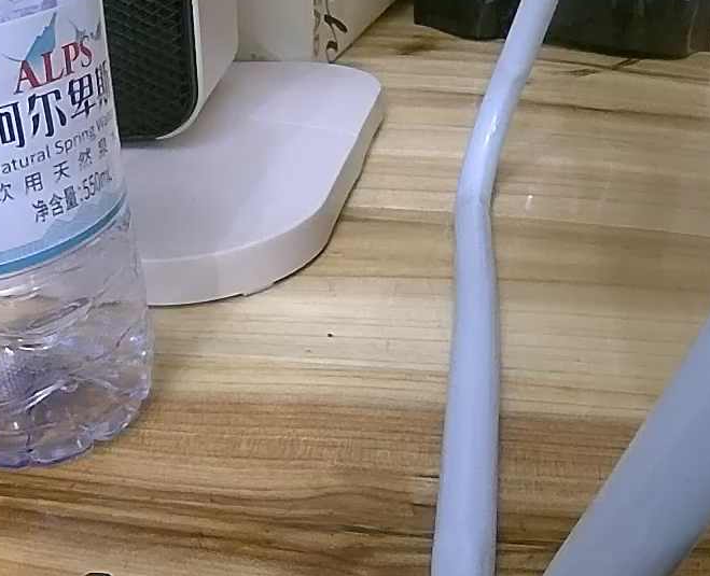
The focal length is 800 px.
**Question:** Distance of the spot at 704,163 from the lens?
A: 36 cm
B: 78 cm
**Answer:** A: 36 cm

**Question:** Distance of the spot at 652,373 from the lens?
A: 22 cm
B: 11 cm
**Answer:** A: 22 cm

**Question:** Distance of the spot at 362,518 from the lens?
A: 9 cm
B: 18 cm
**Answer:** B: 18 cm

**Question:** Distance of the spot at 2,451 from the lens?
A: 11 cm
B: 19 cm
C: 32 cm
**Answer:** B: 19 cm

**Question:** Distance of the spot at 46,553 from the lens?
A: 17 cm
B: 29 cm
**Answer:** A: 17 cm

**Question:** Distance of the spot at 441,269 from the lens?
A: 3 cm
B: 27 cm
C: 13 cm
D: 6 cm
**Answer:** B: 27 cm

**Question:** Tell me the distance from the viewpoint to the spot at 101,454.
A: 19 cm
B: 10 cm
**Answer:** A: 19 cm

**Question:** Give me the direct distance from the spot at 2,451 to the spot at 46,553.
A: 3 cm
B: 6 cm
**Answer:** A: 3 cm

